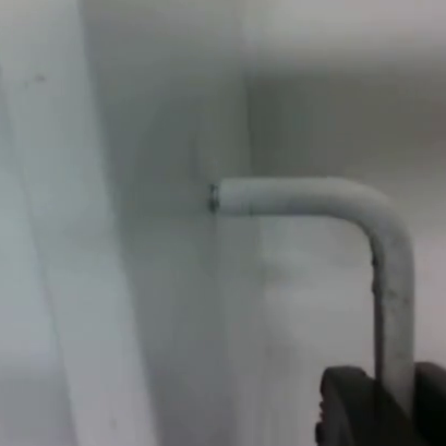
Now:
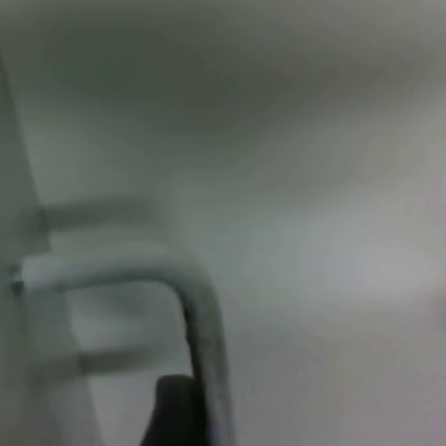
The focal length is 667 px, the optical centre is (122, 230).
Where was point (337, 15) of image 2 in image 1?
out of view
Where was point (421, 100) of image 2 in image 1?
out of view
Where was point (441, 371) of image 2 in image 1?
out of view
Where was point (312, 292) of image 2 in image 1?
out of view
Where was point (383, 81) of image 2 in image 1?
out of view
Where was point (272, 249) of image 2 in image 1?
out of view
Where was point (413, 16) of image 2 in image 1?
out of view
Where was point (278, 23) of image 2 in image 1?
out of view
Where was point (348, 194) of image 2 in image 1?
out of view
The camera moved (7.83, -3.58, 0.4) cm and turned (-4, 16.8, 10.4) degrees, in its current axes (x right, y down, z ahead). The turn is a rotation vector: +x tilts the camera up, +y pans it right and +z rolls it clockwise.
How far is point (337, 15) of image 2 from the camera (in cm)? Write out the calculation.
In image 1: out of view, so can't triangulate
Depth by eye ≈ 11.1 cm
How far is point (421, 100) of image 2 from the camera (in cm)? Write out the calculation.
In image 1: out of view, so can't triangulate
Depth by eye ≈ 11.5 cm
